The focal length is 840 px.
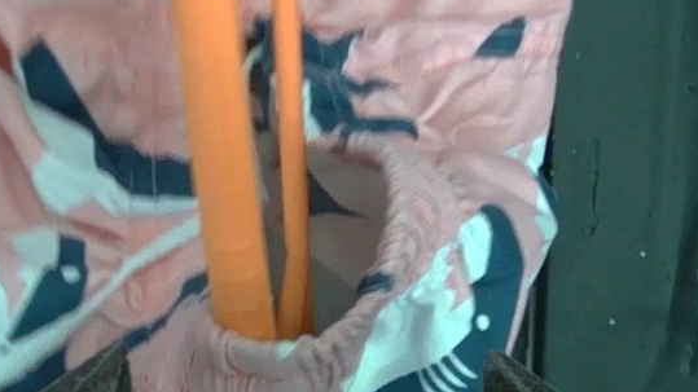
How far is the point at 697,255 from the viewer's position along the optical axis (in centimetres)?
33.3

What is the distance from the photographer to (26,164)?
0.730 feet

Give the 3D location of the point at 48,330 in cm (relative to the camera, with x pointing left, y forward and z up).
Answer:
(7.1, 19.4, -3.2)

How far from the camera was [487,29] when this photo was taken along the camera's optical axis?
0.294 m

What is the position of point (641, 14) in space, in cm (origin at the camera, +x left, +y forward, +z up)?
(-10.9, 32.5, 6.7)

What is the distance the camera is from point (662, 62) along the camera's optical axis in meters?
0.326

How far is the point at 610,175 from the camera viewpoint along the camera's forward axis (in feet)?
1.082

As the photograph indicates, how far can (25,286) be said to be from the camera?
0.648 ft

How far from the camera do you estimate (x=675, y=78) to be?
32.7 cm

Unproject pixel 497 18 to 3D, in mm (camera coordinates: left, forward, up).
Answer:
(-50, 295, 60)

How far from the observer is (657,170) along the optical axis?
0.330 m

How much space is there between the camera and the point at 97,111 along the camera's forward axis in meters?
0.240
